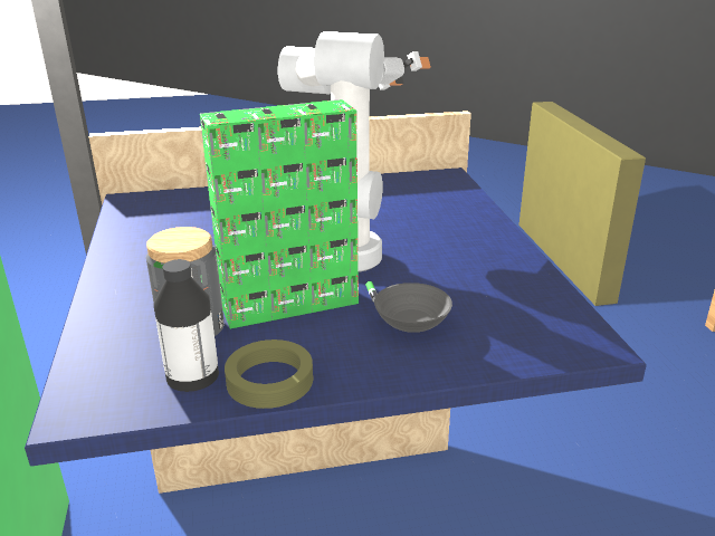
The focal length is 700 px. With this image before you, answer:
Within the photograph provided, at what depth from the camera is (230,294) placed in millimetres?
922

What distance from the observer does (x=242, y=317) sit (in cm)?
94.5

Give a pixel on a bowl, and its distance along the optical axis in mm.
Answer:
(412,306), 981 mm

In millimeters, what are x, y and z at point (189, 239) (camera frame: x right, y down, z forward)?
(-210, -36, 881)

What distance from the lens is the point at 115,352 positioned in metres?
0.901

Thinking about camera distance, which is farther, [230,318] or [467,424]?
[467,424]

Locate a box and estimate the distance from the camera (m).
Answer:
[284,208], 0.894 m

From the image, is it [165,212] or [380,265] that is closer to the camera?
[380,265]

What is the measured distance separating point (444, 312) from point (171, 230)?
0.374m

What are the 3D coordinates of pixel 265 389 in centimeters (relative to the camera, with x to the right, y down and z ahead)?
(-10.4, 13.7, 79.3)

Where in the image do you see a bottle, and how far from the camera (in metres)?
(186,329), 0.789 metres

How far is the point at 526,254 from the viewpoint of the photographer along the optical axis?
113.4 centimetres

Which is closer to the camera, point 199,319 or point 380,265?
point 199,319

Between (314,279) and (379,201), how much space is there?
0.194m

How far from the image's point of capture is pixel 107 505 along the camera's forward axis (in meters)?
1.717

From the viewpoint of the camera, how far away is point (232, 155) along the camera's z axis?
840 mm

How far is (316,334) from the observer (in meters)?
0.933

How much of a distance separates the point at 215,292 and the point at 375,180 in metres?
0.302

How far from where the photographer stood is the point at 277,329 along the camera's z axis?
943 millimetres

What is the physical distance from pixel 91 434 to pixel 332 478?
110.3cm
